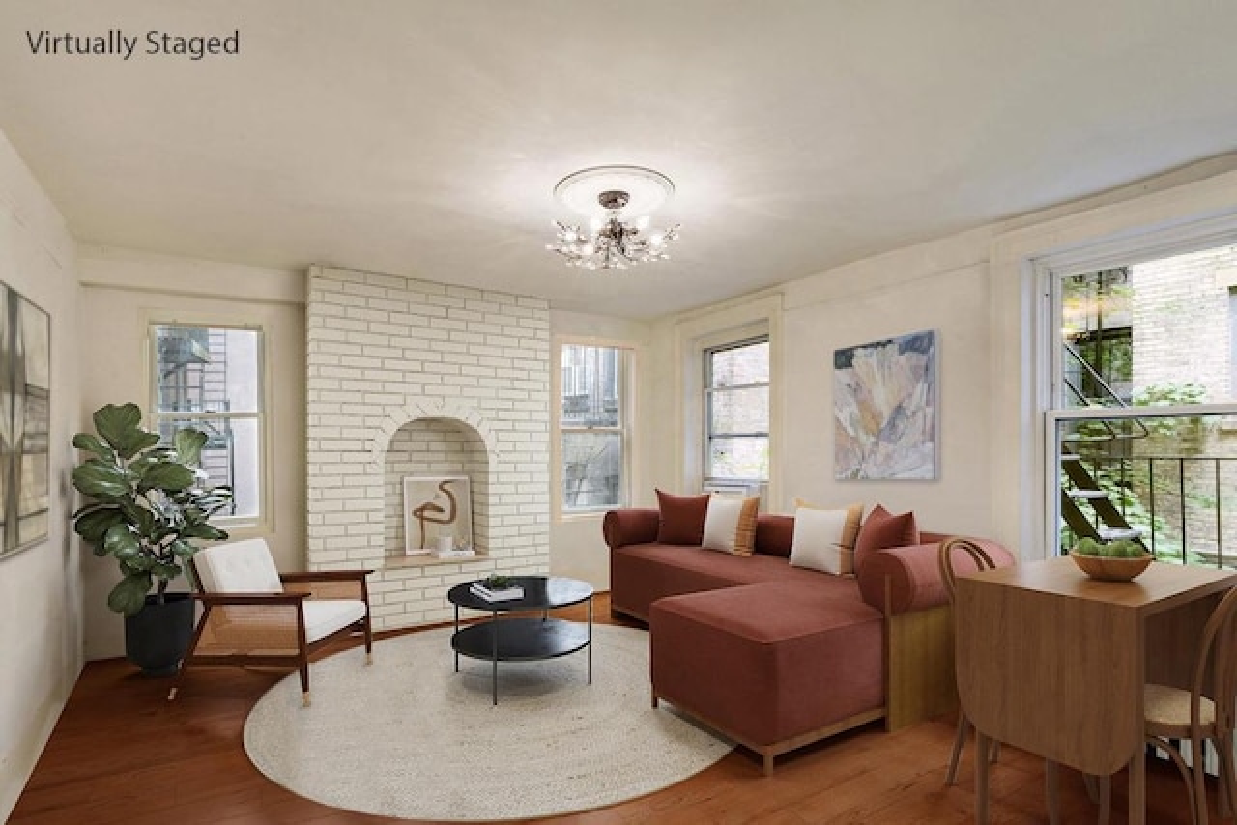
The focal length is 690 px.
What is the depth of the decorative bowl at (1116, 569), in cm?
218.4
